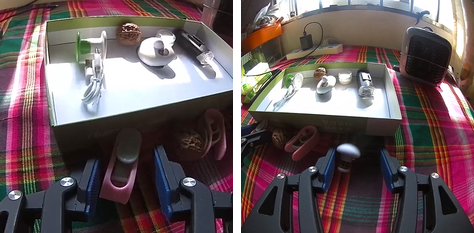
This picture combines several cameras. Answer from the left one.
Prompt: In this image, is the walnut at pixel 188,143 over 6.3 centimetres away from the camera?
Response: Yes.

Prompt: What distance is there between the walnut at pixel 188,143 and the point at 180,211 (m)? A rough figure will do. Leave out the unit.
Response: 0.06

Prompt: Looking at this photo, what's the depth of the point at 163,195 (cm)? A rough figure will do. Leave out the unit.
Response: 8

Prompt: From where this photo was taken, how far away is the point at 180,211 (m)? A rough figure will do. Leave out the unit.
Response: 0.07

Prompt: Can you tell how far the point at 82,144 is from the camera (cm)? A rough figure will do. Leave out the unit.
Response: 12

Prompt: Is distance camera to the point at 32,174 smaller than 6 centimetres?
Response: No.

